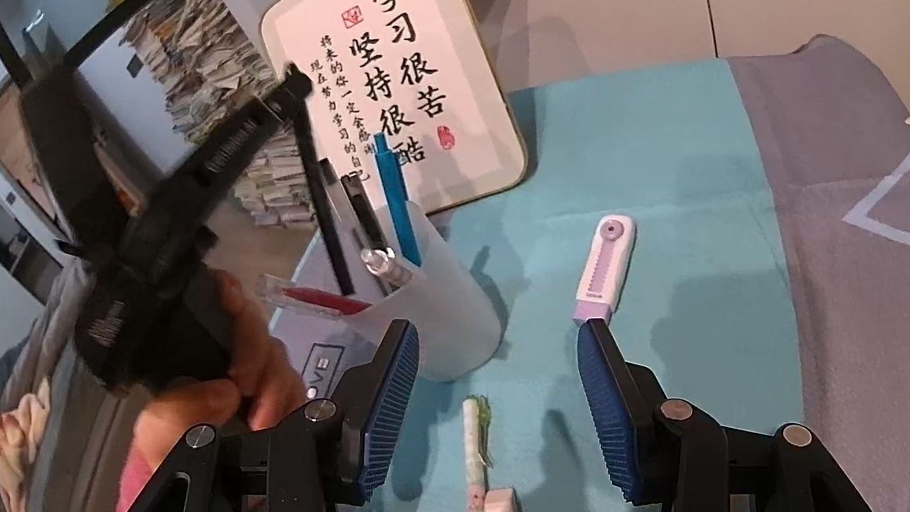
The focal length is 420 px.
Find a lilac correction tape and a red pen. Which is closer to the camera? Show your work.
Lilac correction tape: pixel (607, 269), depth ≈ 24.6 cm
Red pen: pixel (317, 299), depth ≈ 18.8 cm
Compare the depths: 18.8 < 24.6
Closer: red pen
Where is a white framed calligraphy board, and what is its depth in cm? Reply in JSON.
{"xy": [401, 73], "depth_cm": 32.2}
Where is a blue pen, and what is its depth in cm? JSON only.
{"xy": [396, 205], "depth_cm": 22.5}
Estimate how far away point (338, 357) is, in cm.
30.2
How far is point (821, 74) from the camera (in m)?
0.288
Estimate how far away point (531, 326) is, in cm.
25.9
